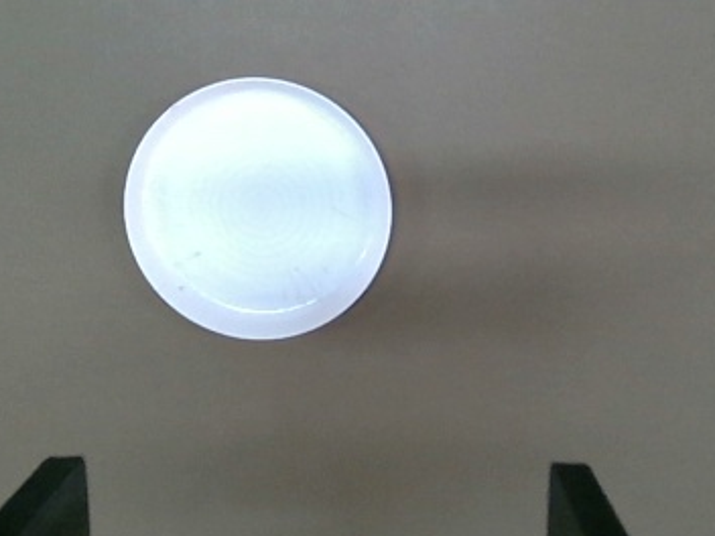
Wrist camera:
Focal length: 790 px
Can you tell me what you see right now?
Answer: A round, shiny white plate sits on a plain greyish-brown surface, with the dark tips of my gripper showing at the bottom corners.
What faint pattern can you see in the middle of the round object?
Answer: Faint concentric rings
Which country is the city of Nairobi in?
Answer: Nairobi is in Kenya.
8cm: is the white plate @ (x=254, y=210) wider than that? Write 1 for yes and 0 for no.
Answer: 1
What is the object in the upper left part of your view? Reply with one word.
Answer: Plate
